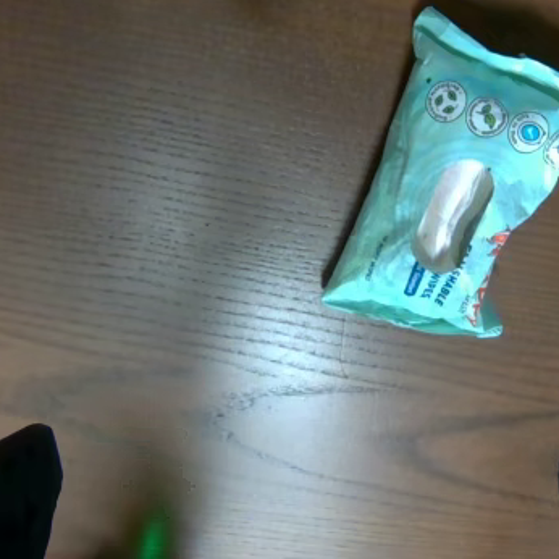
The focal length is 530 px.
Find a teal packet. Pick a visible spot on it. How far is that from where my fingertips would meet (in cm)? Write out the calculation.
Where the fingertips would meet: at (304, 455), depth: about 9.5 cm
Teal packet: at (501, 123), depth: about 18.1 cm
Ahead = object depth - fingertip depth = 18.1 - 9.5 = 8.6 cm
Right of the fingertips: about 6.7 cm
Down from the fingertips: about -8.4 cm
Distance = sqrt(ahead^2 + right^2 + down^2) = sqrt(8.6^2 + 6.7^2 + (-8.4)^2) = 13.8 cm
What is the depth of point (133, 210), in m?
0.230
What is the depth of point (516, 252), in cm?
24.7
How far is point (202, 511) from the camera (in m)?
0.326
